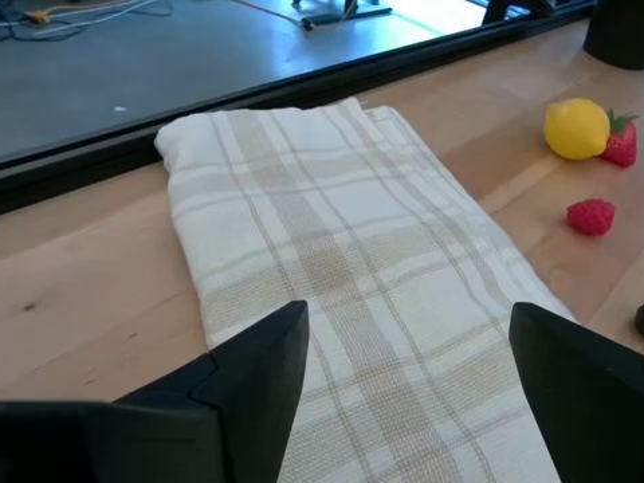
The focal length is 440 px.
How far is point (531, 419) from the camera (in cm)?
17.6
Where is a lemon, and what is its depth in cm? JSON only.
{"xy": [576, 128], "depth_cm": 32.5}
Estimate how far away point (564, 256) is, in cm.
26.9
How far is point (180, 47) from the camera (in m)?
2.193
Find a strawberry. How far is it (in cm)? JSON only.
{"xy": [620, 141], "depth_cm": 33.7}
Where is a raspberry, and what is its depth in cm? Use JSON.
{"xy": [591, 213], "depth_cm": 27.8}
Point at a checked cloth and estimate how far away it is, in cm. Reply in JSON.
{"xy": [329, 242], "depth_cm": 22.5}
